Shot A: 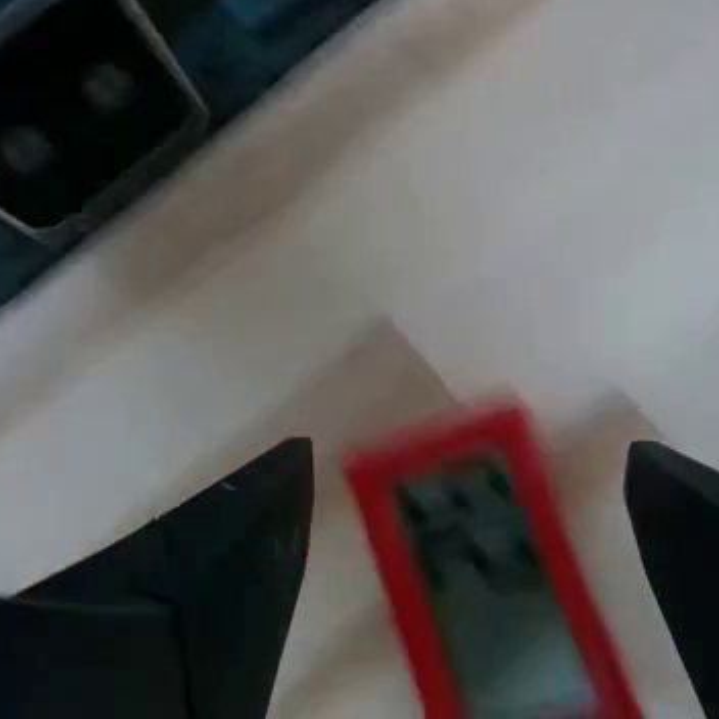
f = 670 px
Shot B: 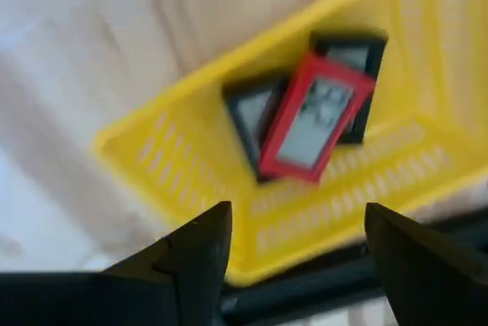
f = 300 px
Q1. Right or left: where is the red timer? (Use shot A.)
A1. right

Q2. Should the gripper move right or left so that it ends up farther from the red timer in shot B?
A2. left

